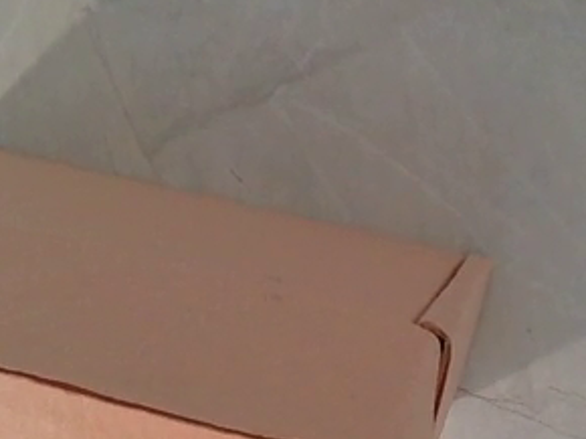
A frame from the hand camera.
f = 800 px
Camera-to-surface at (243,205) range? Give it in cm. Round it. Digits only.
21
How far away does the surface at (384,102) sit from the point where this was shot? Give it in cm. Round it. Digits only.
20
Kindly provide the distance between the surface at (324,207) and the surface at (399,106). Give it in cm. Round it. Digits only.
3
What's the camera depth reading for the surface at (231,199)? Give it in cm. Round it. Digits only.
22
